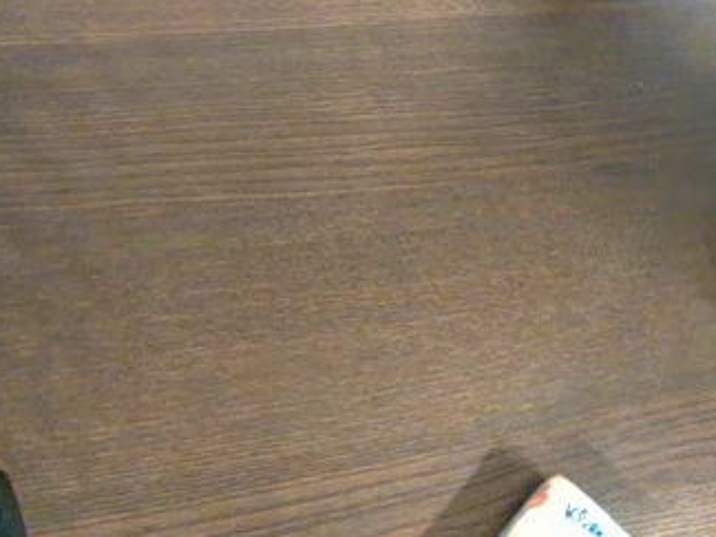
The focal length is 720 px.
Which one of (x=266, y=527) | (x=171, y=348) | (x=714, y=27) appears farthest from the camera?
(x=714, y=27)

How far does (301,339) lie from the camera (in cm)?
35.2

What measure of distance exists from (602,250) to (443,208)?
0.089 meters

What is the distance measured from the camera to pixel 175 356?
344mm

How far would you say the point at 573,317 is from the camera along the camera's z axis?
0.367m

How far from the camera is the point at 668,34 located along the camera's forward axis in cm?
43.2

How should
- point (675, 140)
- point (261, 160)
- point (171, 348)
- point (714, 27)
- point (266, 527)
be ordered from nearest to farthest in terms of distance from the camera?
point (266, 527), point (171, 348), point (261, 160), point (675, 140), point (714, 27)

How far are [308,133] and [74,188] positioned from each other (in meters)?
0.123

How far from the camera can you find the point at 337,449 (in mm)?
336

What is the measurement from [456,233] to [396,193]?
0.038 meters

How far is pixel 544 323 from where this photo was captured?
1.195 ft

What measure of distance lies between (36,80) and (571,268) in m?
0.302

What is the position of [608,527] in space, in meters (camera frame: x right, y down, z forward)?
(0.108, 0.111, 0.307)

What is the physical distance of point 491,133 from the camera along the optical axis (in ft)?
1.306

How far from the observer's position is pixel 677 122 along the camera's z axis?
41.2 cm

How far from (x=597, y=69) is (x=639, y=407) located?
198 millimetres

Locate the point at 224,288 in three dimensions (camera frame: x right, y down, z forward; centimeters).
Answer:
(-6.6, 1.0, 35.7)

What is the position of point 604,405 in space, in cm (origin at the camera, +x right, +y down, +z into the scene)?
(12.2, 6.8, 35.3)

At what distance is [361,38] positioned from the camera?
412mm

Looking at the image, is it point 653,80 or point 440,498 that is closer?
point 440,498

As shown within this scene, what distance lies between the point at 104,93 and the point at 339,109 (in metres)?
0.126

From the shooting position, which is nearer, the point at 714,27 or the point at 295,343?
the point at 295,343
